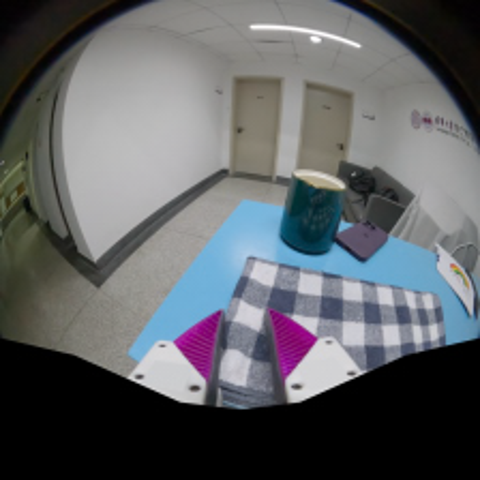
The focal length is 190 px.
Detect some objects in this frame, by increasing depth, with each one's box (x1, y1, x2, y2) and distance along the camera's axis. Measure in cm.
- checkered cloth: [221, 257, 446, 407], 16.8 cm
- teal ceramic mug: [281, 169, 345, 253], 26.8 cm
- dark purple pouch: [336, 221, 388, 261], 33.3 cm
- black bag: [377, 186, 399, 201], 178.4 cm
- black bag: [349, 171, 375, 206], 216.5 cm
- beige door: [298, 84, 351, 176], 259.9 cm
- beige door: [234, 79, 281, 176], 306.8 cm

